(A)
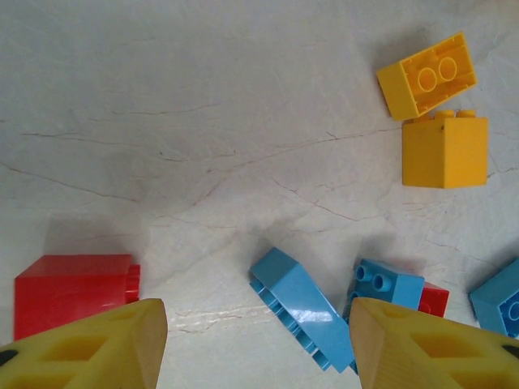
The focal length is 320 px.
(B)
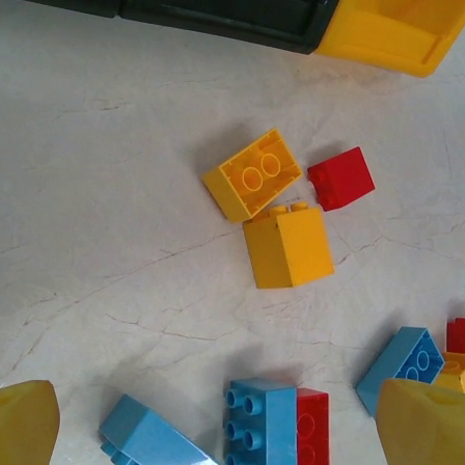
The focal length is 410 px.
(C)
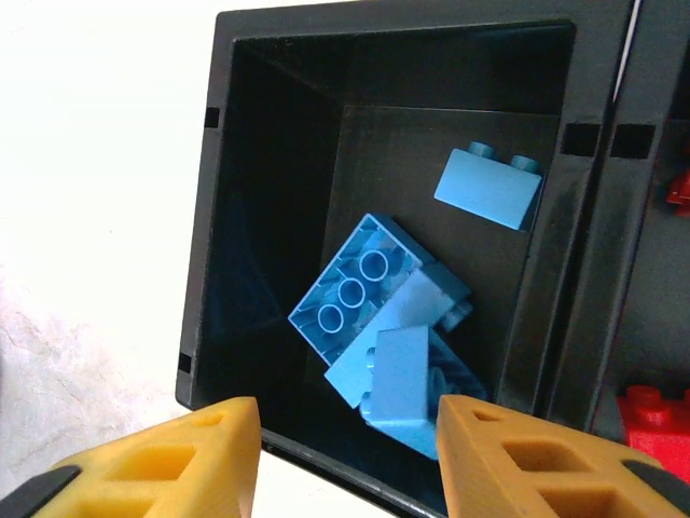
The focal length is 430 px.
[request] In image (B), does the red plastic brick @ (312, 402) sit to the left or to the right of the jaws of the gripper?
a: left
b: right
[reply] b: right
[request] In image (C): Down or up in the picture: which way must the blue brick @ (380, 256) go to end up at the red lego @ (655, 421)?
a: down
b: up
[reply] a: down
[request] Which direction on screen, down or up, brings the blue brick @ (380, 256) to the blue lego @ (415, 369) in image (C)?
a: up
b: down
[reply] b: down
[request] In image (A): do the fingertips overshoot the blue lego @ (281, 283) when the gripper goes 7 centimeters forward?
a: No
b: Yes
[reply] b: Yes
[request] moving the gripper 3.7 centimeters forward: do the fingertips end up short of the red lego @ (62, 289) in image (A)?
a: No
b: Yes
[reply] a: No
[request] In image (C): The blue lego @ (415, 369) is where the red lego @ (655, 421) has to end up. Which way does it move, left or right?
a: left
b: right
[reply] a: left
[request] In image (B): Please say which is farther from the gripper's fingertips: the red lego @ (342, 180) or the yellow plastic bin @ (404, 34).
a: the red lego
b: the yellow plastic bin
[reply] b: the yellow plastic bin
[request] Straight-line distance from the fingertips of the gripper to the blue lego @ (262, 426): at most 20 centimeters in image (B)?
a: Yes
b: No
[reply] a: Yes
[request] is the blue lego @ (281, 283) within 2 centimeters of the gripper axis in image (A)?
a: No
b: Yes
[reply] a: No
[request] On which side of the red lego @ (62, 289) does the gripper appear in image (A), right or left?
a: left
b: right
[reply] b: right
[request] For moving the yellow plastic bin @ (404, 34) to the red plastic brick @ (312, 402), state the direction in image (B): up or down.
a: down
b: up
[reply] a: down
